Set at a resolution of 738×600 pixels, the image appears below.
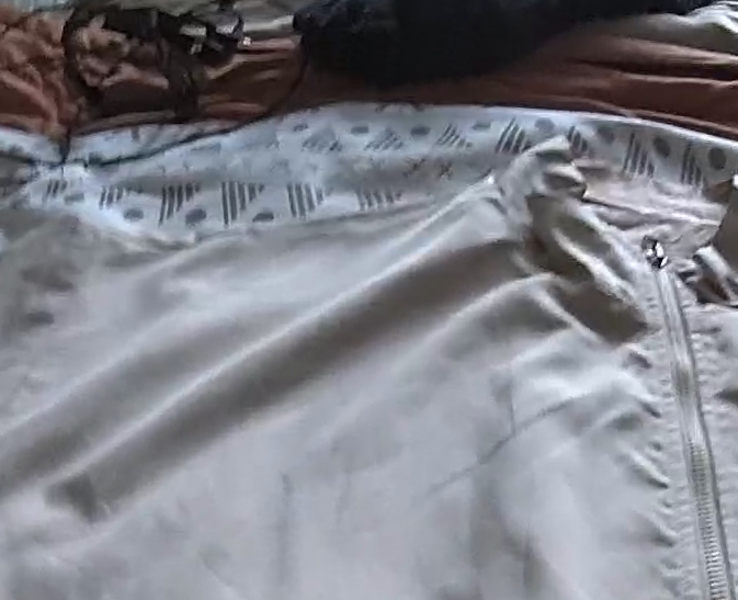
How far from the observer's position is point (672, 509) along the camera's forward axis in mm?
209

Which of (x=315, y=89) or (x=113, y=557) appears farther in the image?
(x=315, y=89)

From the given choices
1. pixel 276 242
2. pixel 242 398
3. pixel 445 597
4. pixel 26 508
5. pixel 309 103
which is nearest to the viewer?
pixel 445 597

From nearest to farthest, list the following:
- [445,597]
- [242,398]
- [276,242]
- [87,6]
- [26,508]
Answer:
[445,597] < [26,508] < [242,398] < [276,242] < [87,6]

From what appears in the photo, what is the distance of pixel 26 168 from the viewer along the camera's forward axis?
0.511 meters

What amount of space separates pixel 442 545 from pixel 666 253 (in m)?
0.225

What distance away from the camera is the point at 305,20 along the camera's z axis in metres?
0.587

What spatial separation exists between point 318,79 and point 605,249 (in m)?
0.341

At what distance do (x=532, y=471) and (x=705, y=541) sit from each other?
66 millimetres

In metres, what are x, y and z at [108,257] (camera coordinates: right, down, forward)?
(-0.143, -0.029, 0.361)

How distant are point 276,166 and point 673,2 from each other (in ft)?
1.644

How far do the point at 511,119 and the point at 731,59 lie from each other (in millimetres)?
294

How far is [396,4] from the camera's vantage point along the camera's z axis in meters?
0.562

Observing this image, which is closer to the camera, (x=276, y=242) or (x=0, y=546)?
(x=0, y=546)

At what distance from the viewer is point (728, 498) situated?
213mm

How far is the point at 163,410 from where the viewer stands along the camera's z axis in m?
0.262

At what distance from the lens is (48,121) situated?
0.598 meters

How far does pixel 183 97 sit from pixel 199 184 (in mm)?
192

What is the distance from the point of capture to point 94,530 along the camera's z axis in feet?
0.702

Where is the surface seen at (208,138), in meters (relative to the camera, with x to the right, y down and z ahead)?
(-0.123, -0.134, 0.528)

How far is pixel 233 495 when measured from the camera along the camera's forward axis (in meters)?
0.226

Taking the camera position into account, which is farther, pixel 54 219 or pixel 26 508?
pixel 54 219

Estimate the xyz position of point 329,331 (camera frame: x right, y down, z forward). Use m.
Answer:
(-0.017, 0.014, 0.292)
